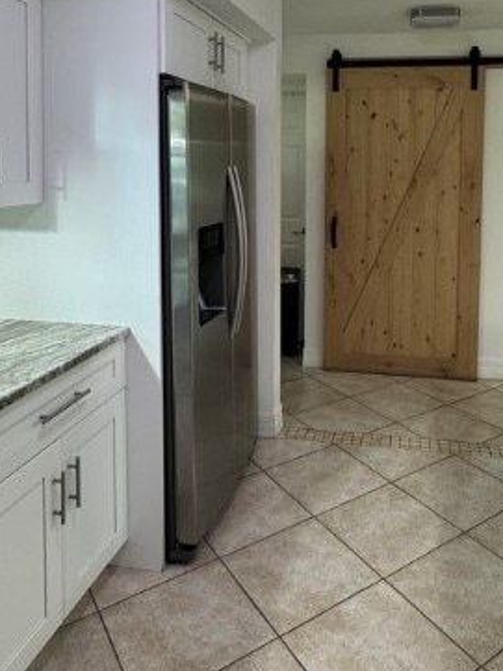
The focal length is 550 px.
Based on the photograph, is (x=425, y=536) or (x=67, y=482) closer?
(x=67, y=482)

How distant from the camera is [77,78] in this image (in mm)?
1885

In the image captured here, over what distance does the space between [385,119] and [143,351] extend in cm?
241

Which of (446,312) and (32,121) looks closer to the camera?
(32,121)

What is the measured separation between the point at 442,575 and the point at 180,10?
2295mm

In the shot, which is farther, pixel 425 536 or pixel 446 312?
pixel 446 312

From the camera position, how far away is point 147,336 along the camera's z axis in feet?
6.85

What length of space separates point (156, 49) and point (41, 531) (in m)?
1.51

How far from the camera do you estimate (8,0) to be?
1717 mm

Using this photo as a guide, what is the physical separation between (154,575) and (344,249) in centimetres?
234

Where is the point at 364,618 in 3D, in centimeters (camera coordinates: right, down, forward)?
(39, 88, 204)

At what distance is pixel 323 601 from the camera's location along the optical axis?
2118mm

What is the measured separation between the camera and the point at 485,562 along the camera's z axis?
2.23 m

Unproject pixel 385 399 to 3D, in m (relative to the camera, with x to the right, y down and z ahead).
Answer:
(0.88, 0.37, 3.63)

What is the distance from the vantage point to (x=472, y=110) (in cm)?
330

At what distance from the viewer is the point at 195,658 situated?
1960mm

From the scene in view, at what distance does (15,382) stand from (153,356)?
1.84 ft

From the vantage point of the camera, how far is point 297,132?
4550 millimetres

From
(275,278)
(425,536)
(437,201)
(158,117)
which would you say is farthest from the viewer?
(437,201)

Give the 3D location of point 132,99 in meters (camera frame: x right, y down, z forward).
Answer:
(-0.42, -0.84, 1.84)

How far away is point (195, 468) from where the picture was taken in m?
2.21

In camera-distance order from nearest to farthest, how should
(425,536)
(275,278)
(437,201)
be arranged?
(425,536) → (275,278) → (437,201)

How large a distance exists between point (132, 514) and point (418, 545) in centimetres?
110
